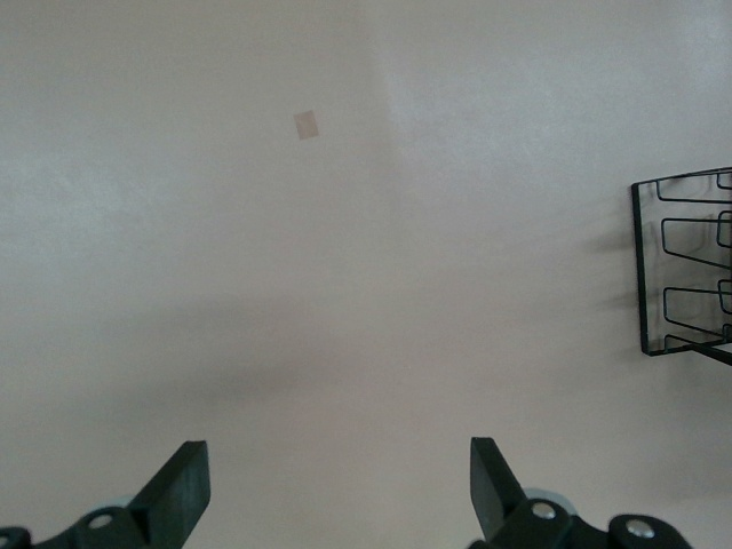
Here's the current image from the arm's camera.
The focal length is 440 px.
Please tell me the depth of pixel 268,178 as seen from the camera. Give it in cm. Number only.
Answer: 53.2
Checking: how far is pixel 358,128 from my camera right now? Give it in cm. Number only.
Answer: 52.5
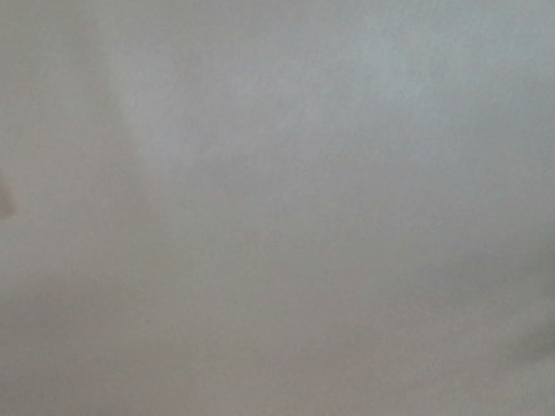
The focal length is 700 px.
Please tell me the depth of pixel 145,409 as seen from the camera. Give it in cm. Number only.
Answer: 46.9
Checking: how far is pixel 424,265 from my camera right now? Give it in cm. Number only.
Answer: 50.0
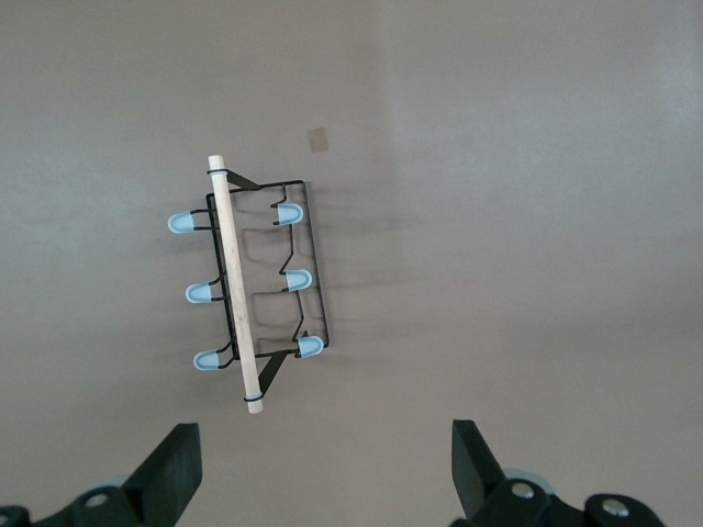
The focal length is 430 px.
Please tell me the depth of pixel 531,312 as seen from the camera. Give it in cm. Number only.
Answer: 58.4
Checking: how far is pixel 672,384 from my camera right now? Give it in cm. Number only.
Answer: 59.6
